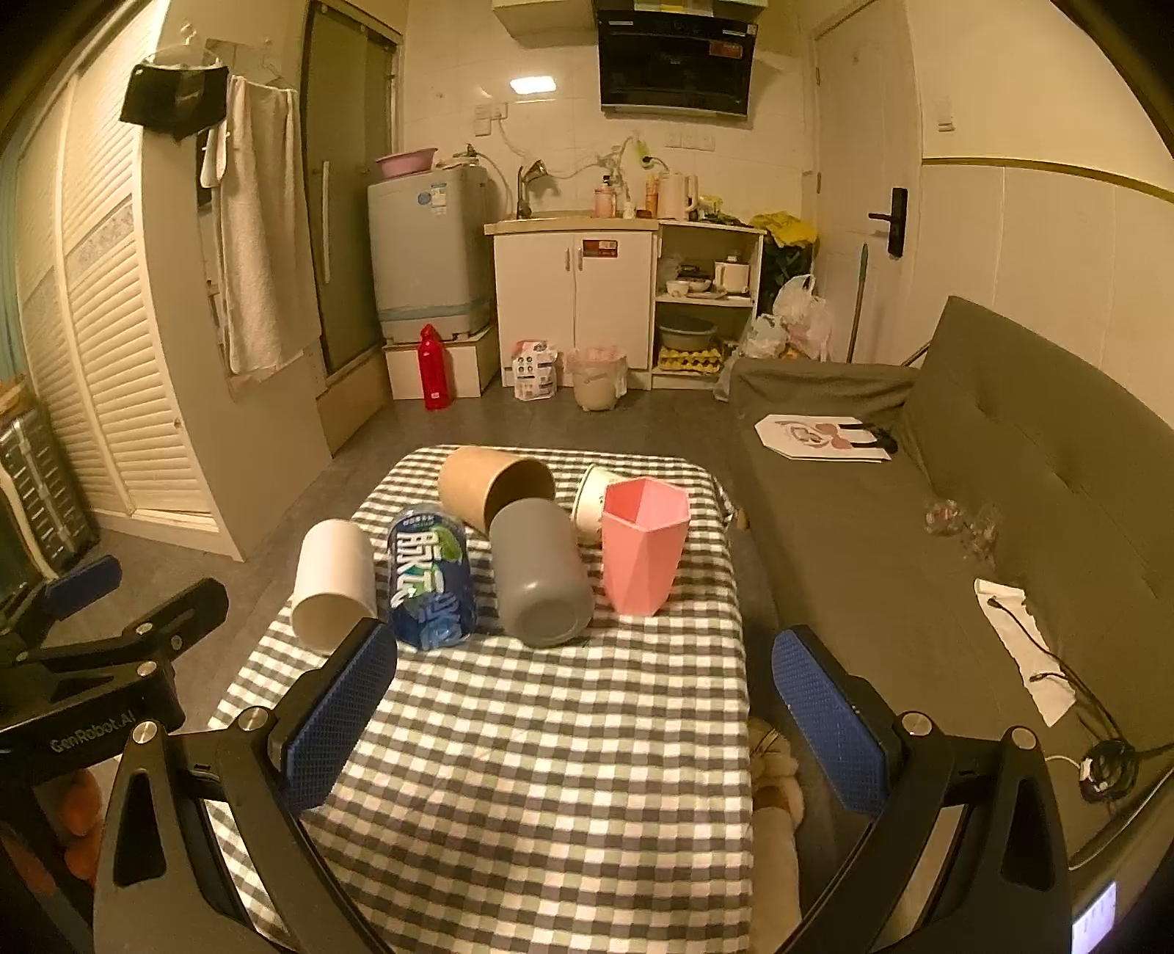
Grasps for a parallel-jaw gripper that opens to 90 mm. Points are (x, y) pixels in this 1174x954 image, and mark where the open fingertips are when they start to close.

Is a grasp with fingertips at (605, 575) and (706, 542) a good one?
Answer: Yes

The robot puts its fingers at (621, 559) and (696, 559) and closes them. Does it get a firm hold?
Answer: No

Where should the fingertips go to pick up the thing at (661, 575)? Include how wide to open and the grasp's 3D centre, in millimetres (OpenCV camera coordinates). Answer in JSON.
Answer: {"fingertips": [[584, 546], [702, 560]], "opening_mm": 86, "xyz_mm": [40, 43, 318]}

